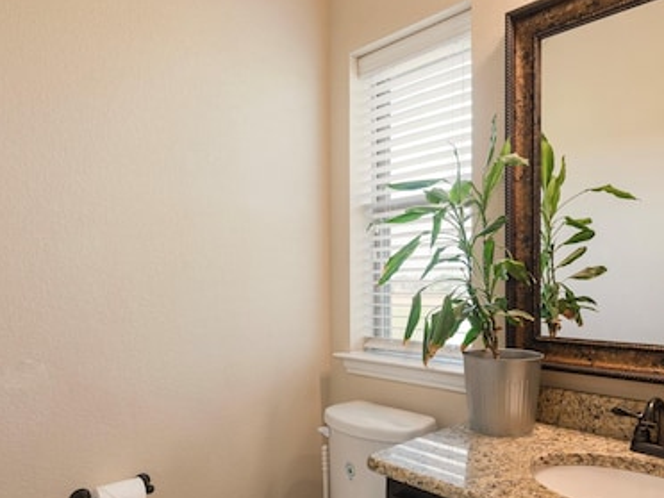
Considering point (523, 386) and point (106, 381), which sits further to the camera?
point (106, 381)

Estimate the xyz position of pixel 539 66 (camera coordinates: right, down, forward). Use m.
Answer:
(0.63, -0.54, 1.48)

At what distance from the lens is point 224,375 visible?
1847mm

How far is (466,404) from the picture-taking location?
57.6 inches

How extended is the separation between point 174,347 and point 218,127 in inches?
30.9

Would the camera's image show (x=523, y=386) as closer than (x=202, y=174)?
Yes

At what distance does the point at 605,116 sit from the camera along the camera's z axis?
52.4 inches

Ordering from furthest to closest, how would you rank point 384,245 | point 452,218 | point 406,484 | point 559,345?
point 384,245 > point 452,218 > point 559,345 > point 406,484

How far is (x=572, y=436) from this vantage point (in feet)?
4.10

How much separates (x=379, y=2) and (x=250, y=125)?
69 cm

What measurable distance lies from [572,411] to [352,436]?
2.36 ft

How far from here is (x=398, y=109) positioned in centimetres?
205

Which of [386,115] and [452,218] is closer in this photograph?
[452,218]

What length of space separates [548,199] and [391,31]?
99cm

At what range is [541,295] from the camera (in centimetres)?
141

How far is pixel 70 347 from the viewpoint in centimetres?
156

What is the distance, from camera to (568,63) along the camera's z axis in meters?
1.42

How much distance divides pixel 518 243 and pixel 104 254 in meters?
1.26

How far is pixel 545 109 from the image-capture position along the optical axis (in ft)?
4.80

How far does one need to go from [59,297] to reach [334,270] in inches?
39.6

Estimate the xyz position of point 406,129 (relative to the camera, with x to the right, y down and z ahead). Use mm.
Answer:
(304, -466, 2009)

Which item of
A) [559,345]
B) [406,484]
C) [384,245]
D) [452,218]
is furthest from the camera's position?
[384,245]

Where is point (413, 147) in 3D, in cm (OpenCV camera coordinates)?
(33, -39, 197)
